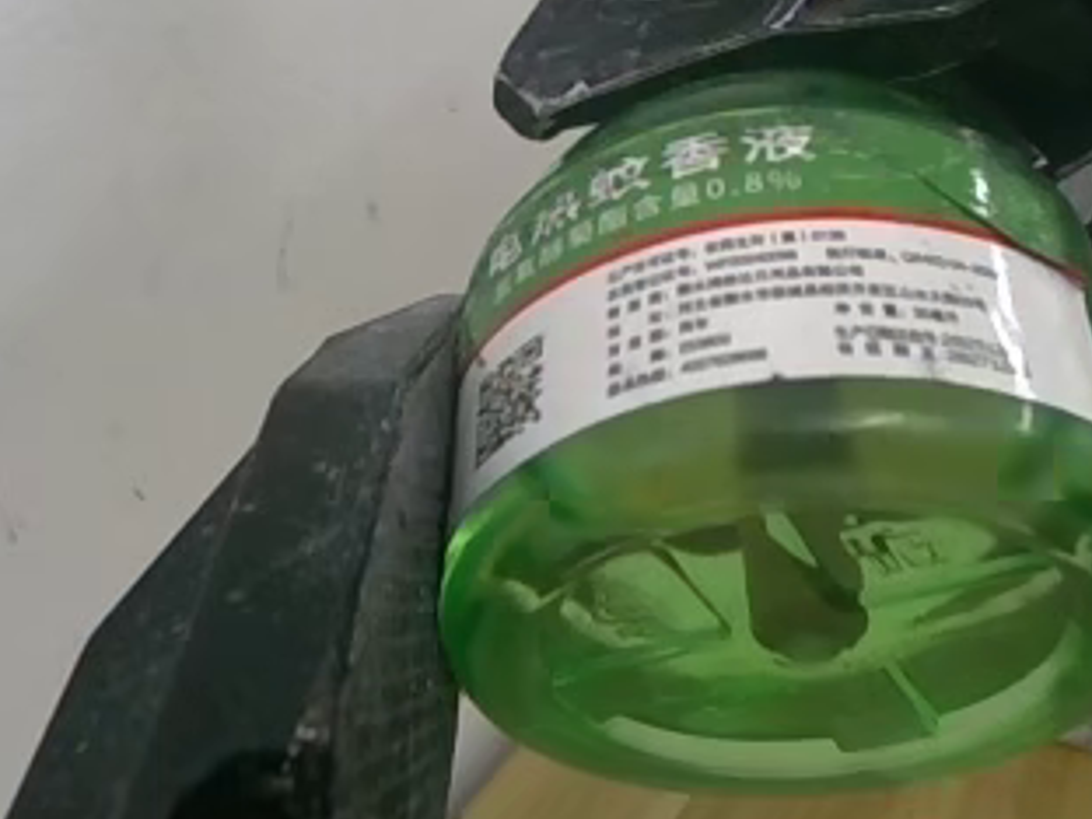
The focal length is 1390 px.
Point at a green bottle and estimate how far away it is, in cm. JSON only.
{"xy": [813, 509], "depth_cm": 6.8}
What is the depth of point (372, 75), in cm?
32.5
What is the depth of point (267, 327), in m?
0.306
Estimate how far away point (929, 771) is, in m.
0.085
